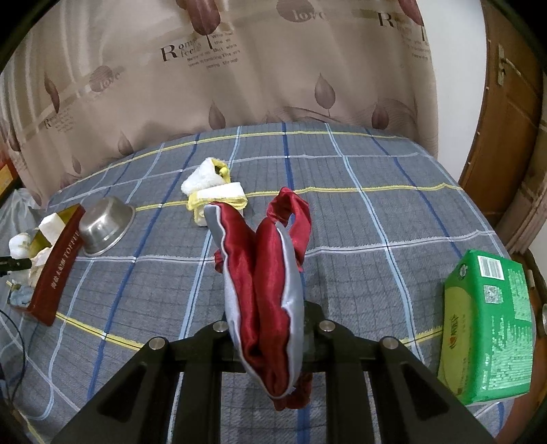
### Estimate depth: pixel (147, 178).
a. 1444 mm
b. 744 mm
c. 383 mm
c

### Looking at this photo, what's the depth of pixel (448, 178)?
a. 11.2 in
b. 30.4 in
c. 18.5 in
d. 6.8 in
a

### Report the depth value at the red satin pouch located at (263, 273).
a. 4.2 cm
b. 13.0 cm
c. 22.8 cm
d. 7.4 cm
d

